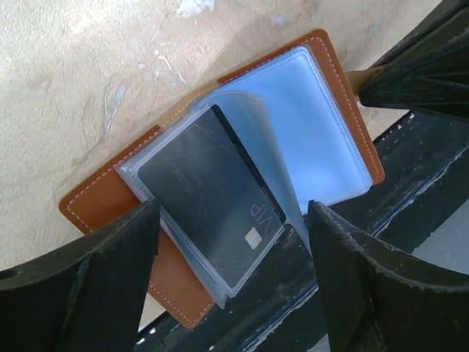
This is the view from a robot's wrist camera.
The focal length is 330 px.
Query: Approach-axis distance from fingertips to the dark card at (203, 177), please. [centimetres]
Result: The dark card at (203, 177) is 1.9 cm ahead.
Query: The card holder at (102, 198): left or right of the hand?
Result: The card holder at (102, 198)? left.
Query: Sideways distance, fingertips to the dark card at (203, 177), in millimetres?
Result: My estimate is 15 mm left.
